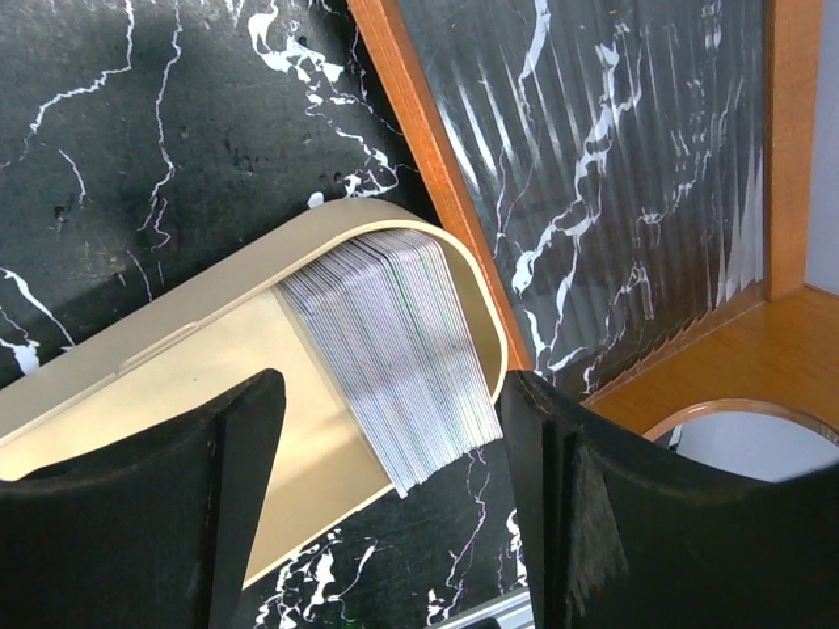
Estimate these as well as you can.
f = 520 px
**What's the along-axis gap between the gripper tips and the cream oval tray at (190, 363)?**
26 millimeters.

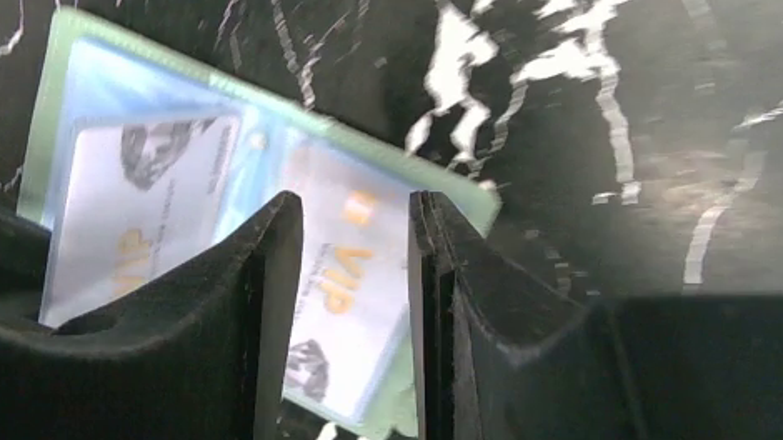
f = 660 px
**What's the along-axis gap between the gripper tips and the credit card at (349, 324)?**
7 millimeters.

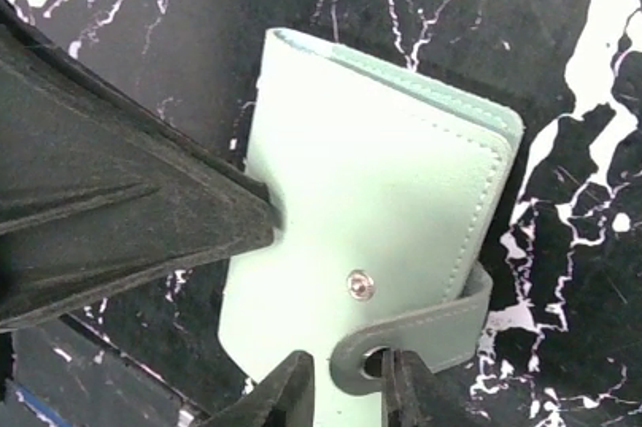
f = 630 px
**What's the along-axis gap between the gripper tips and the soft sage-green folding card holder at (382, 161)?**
41 millimeters.

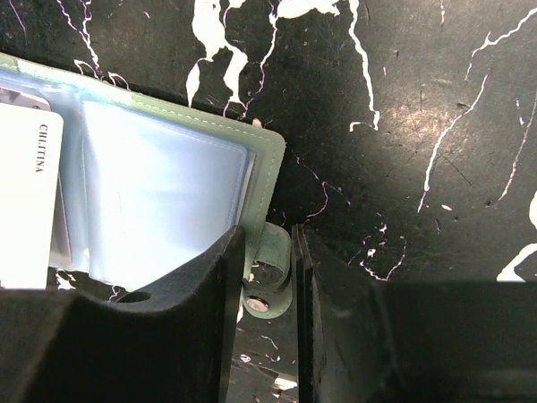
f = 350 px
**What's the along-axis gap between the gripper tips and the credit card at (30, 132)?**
17 millimeters.

